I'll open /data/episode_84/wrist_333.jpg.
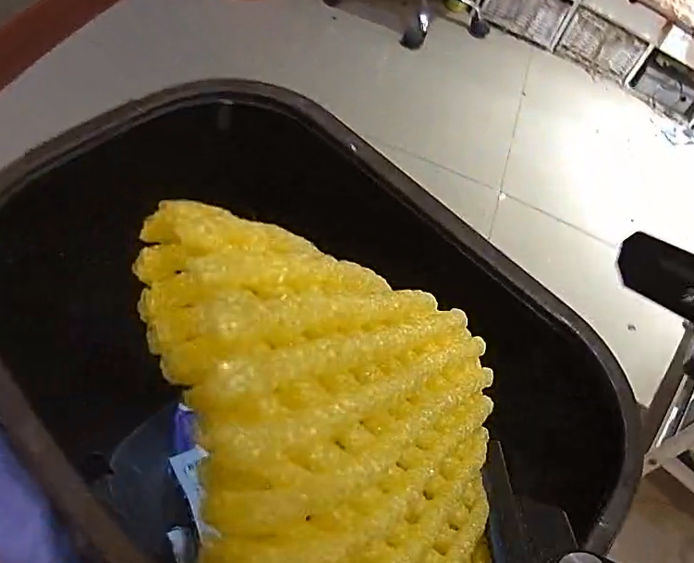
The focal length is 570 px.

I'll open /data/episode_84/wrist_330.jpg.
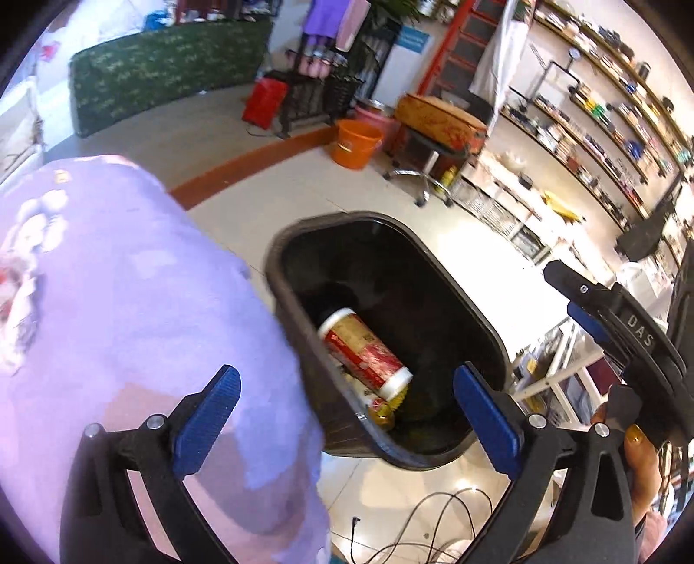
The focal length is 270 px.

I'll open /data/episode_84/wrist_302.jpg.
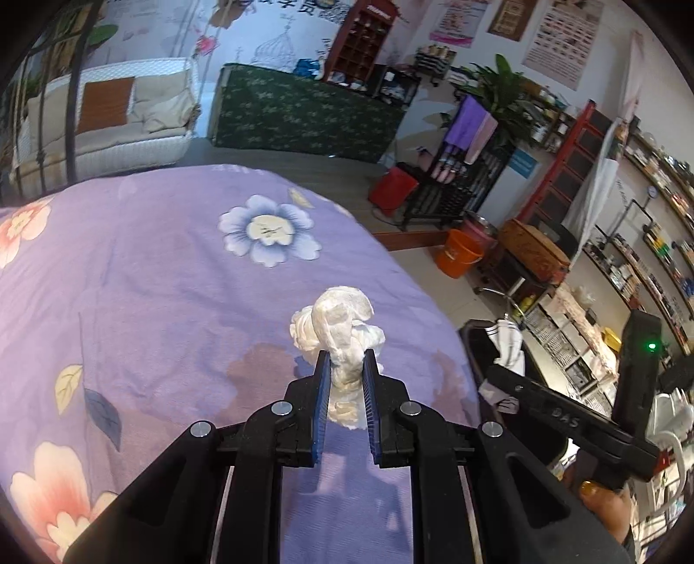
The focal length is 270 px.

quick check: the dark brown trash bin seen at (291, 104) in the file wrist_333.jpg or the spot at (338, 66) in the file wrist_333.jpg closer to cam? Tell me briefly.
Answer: Going with the dark brown trash bin seen at (291, 104) in the file wrist_333.jpg.
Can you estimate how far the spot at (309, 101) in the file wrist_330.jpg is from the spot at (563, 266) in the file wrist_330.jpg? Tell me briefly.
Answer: Looks like 171.2cm.
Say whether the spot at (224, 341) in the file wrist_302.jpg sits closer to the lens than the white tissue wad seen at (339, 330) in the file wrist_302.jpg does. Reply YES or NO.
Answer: NO.
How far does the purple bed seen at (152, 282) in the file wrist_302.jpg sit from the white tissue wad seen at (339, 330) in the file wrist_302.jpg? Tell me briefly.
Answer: 22.7cm
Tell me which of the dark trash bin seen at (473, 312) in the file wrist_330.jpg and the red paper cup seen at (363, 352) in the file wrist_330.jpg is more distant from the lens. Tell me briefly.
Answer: The red paper cup is the more distant one.
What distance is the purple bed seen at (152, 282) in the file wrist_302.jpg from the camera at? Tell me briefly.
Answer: Close to 22.5cm.
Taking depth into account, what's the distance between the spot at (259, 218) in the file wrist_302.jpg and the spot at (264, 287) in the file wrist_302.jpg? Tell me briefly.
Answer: approx 12.9cm
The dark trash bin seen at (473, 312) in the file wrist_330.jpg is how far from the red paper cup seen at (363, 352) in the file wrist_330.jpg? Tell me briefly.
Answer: Looks like 18.8cm.
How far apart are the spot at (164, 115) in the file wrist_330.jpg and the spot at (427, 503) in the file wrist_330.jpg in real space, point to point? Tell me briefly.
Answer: Somewhere around 260.8cm.
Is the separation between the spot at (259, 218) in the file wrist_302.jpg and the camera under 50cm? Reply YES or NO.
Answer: YES.
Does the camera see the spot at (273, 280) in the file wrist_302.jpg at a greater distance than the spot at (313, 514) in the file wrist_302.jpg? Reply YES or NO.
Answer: YES.
